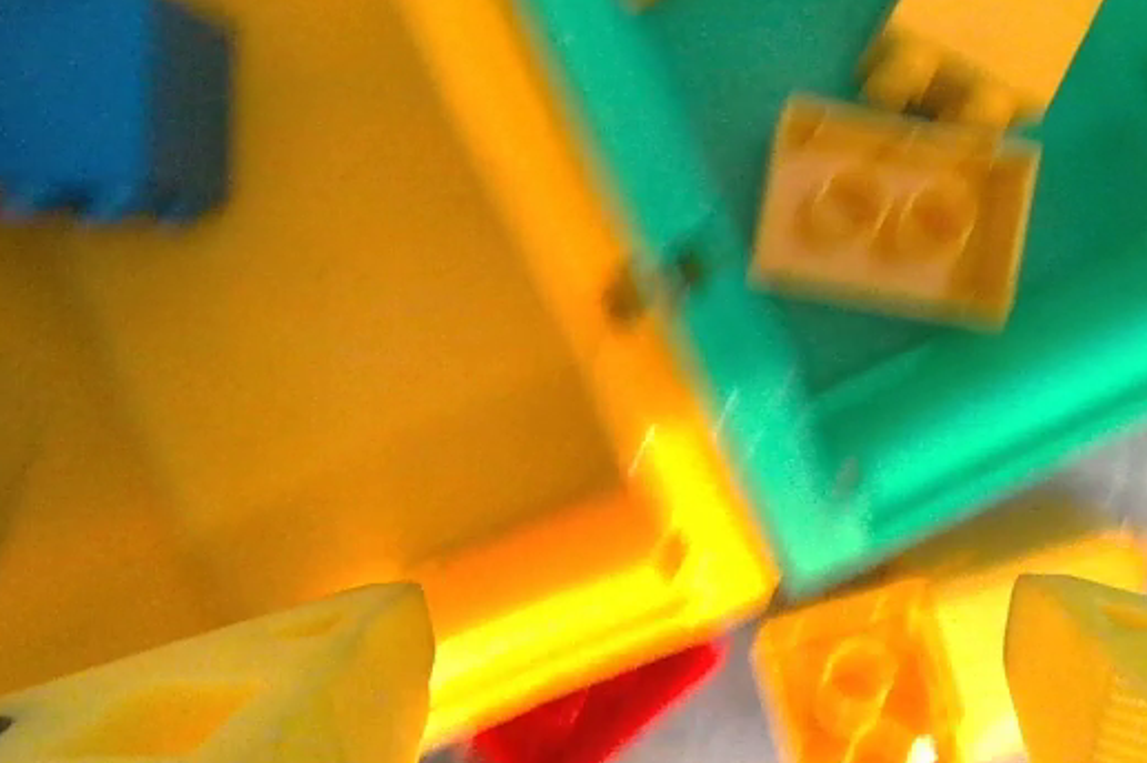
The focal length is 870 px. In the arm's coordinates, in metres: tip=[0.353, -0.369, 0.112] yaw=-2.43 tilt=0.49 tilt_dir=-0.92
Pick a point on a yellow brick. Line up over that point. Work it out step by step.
Yellow brick: at (890, 211)
Where the gripper would land: (706, 551)
Error right in the picture ≈ 0.035 m
Error up in the picture ≈ 0.054 m
Picture right, in the arm's axes = (cos(yaw), sin(yaw)) = (cos(-2.43), sin(-2.43)) = (-0.757, -0.653)
Picture up, in the arm's axes = (-sin(yaw), cos(yaw)) = (0.653, -0.757)
Move = error right * picture right + error up * picture up = 0.035 * (-0.757, -0.653) + 0.054 * (0.653, -0.757) = (0.009, -0.064) m
New position = tip + move = (0.353, -0.369) + (0.009, -0.064) = (0.362, -0.433) m
Length of the move = sqrt(0.009^2 + (-0.064)^2) = 0.065 m
Lined up before the move (within 0.02 m)? 0.065 >= 0.02, so no
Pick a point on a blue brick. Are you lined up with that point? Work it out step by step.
Blue brick: at (105, 78)
Where the gripper would land: (706, 551)
Error right in the picture ≈ -0.102 m
Error up in the picture ≈ 0.076 m
Picture right, in the arm's axes = (cos(yaw), sin(yaw)) = (cos(-2.43), sin(-2.43)) = (-0.757, -0.653)
Picture up, in the arm's axes = (-sin(yaw), cos(yaw)) = (0.653, -0.757)
Move = error right * picture right + error up * picture up = -0.102 * (-0.757, -0.653) + 0.076 * (0.653, -0.757) = (0.127, 0.009) m
New position = tip + move = (0.353, -0.369) + (0.127, 0.009) = (0.480, -0.360) m
Length of the move = sqrt(0.127^2 + 0.009^2) = 0.127 m
Lined up (within 0.02 m)? 0.127 >= 0.02, so no
